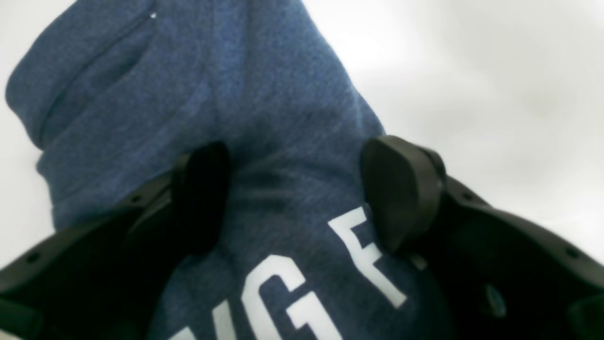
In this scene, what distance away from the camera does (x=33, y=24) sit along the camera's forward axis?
189mm

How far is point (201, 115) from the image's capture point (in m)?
0.105

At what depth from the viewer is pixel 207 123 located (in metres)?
0.104

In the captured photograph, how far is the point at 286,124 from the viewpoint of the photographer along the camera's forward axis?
0.099 metres

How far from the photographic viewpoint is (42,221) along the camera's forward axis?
137mm

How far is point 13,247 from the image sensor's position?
0.133 metres
